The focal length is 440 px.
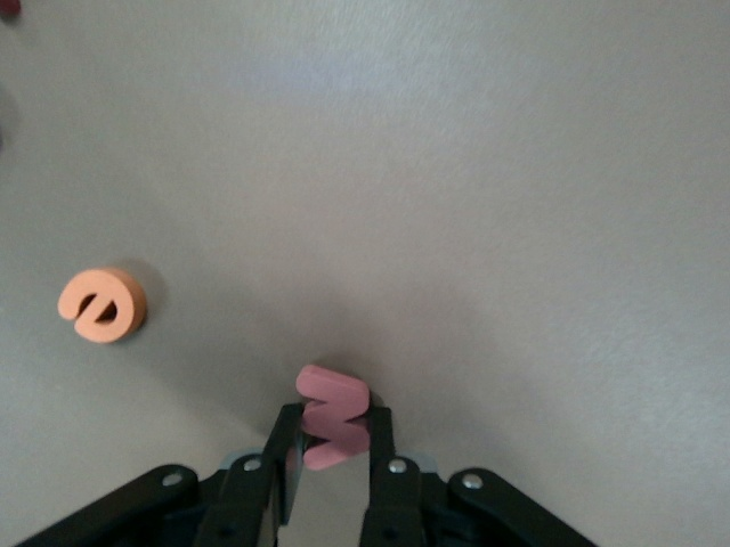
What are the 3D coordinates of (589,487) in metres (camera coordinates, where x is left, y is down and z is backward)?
(-0.082, 0.079, -0.162)

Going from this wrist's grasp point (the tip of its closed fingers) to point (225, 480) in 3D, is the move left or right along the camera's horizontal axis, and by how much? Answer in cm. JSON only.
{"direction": "left", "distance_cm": 2.6}

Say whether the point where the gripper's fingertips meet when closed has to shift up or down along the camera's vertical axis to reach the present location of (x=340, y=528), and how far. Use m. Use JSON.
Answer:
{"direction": "down", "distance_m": 0.037}

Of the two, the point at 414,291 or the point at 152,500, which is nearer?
the point at 152,500

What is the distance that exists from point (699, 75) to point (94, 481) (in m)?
0.258

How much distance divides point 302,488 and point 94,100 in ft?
0.514

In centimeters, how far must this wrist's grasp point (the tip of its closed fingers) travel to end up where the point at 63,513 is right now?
11.4

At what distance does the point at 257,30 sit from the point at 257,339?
0.104 meters

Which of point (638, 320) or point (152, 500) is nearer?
point (152, 500)

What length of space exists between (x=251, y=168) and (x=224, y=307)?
50 millimetres

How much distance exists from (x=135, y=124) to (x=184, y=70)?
25mm

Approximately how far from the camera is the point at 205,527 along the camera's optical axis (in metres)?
0.089

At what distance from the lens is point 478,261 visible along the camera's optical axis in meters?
0.151

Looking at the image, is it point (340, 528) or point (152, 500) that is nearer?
point (152, 500)

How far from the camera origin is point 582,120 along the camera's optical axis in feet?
0.470

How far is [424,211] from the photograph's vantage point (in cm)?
15.0

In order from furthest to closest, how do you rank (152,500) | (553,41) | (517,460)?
(517,460)
(553,41)
(152,500)

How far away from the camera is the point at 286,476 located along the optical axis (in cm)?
12.9

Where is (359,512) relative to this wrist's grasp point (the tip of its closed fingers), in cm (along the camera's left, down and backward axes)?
(-0.8, 3.1, -0.3)

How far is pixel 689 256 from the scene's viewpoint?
0.486 feet

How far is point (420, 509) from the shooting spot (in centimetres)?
9.9

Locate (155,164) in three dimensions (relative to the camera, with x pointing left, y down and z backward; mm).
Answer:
(73, -38, -151)

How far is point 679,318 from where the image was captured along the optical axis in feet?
0.497

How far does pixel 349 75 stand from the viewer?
0.144 meters

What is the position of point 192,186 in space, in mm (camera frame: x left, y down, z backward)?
(60, -31, -151)

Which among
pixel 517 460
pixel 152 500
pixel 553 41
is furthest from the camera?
pixel 517 460

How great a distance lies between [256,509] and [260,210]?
9.3 centimetres
